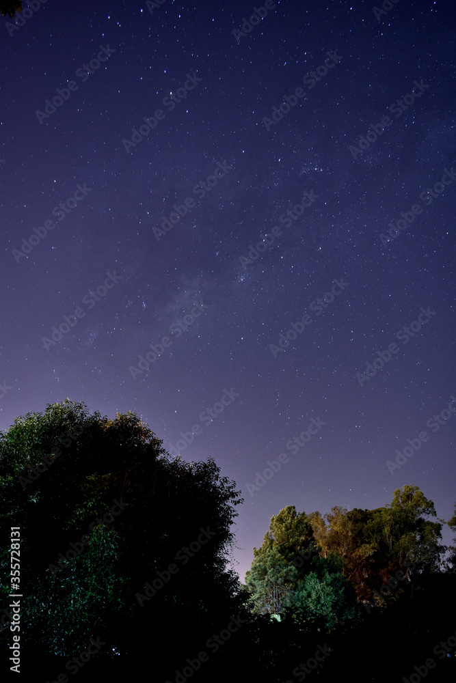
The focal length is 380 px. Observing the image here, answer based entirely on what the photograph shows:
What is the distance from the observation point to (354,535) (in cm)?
4519

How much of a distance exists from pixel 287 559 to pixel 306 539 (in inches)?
168

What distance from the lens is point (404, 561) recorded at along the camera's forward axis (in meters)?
41.2

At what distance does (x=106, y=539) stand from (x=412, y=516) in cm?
4235

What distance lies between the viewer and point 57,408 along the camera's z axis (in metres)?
15.6

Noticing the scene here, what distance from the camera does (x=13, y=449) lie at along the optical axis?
13.3 m

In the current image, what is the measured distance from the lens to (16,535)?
36.2 ft

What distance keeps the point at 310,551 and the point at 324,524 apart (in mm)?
6153

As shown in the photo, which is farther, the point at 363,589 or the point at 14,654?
the point at 363,589

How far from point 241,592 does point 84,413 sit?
9.66 metres

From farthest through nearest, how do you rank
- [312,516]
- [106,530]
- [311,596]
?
1. [312,516]
2. [311,596]
3. [106,530]

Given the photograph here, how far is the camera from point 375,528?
4478 centimetres

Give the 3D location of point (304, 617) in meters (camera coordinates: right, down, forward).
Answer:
(1.92, 6.90, 9.39)

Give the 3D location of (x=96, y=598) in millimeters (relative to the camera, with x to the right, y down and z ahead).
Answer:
(-3804, 7421, 10820)

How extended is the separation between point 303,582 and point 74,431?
101ft

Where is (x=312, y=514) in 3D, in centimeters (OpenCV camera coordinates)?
(1053, 2170, 4700)

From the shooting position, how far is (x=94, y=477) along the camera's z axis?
13.7 m

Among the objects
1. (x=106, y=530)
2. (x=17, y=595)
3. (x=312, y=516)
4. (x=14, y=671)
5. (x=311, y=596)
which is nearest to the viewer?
(x=14, y=671)

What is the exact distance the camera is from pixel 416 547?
41.2 meters

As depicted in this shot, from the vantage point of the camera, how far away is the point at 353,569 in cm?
4241

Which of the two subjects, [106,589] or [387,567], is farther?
[387,567]

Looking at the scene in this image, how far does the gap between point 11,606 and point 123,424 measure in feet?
28.7

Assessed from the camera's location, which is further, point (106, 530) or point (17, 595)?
point (106, 530)
